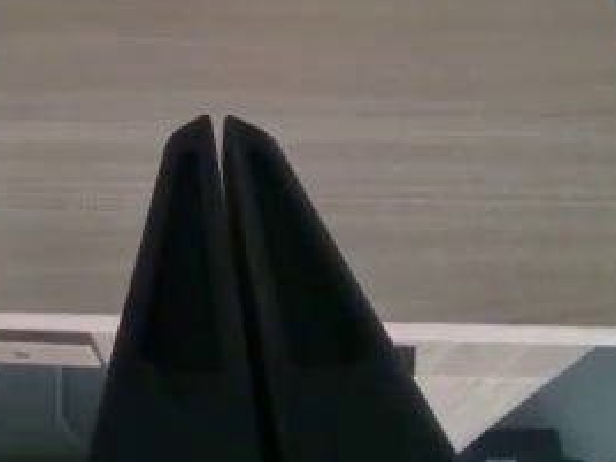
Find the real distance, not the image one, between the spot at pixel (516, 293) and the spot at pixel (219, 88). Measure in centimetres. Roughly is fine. I get 21 centimetres.
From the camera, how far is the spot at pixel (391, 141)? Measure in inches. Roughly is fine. 18 inches or so.
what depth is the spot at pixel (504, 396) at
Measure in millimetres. It's 617 millimetres away.
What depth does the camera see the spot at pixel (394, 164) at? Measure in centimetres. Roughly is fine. Roughly 46 centimetres.
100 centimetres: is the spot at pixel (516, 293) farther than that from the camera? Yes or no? No
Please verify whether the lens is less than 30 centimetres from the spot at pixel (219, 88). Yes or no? No
